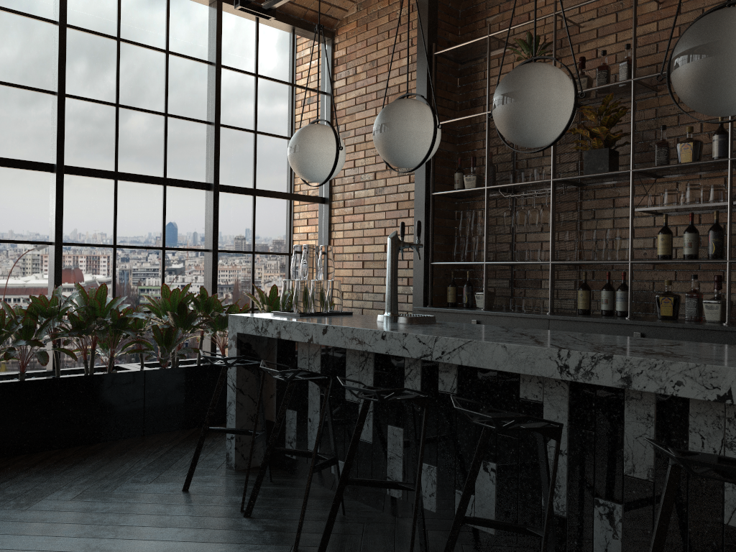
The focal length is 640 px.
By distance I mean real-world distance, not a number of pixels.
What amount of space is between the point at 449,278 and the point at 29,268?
3.24 metres

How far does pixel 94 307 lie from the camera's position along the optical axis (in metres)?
4.21

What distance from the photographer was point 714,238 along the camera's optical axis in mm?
3735

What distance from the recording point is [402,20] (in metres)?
5.45

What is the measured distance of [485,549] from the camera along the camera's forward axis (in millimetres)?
2616

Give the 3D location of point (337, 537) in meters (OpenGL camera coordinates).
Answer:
(-0.13, -1.13, -2.76)

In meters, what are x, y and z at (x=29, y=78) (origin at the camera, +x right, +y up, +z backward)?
(-2.36, 1.38, -4.45)

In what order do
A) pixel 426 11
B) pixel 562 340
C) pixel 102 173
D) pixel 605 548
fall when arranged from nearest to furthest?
pixel 605 548
pixel 562 340
pixel 102 173
pixel 426 11

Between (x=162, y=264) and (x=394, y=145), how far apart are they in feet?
9.09

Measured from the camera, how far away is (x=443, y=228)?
213 inches

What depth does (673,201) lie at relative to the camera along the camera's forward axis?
3.85m

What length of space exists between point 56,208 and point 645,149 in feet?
13.4

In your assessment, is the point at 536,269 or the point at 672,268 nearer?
the point at 672,268

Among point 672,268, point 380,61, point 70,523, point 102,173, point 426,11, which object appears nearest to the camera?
point 70,523

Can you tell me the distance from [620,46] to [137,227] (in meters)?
3.79

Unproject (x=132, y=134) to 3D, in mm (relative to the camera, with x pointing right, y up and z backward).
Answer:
(-1824, 1095, -4940)

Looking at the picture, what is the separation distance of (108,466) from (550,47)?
166 inches

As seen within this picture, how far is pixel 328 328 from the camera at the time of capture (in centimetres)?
305

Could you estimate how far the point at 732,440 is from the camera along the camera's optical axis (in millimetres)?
1918

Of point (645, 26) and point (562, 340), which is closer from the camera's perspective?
point (562, 340)

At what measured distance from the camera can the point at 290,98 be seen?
19.4 ft

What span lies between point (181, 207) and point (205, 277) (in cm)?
62

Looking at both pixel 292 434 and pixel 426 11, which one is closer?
pixel 292 434
